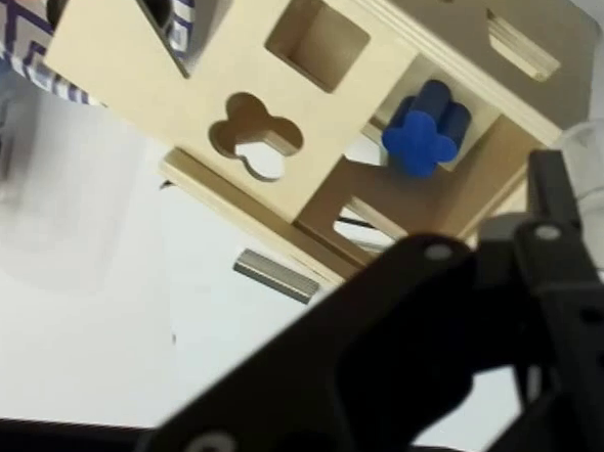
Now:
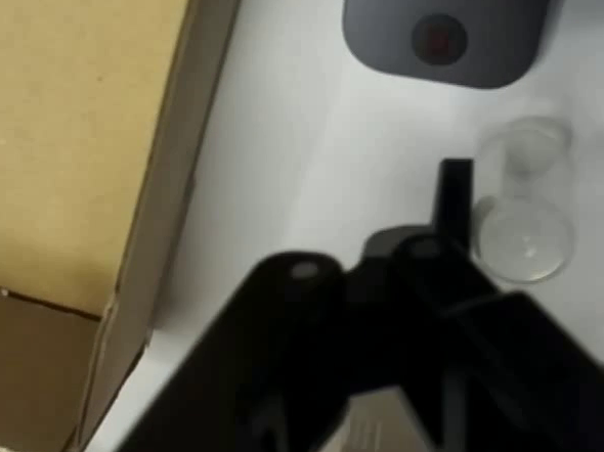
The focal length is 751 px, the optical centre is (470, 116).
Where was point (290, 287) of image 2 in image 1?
on the gripper
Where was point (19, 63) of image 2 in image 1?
out of view
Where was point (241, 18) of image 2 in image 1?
out of view
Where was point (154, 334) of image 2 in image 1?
out of view
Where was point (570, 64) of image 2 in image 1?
out of view
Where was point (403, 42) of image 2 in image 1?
out of view
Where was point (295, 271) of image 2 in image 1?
on the gripper
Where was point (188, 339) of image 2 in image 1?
out of view
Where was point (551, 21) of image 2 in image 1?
out of view
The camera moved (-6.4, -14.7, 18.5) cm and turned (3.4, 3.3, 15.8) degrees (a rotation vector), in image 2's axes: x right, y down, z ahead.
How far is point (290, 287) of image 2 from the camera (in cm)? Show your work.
In image 1: it moves with the camera, so can't triangulate
Estimated depth ≈ 11.0 cm
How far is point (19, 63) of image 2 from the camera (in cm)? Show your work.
In image 1: out of view, so can't triangulate
Estimated depth ≈ 17.8 cm
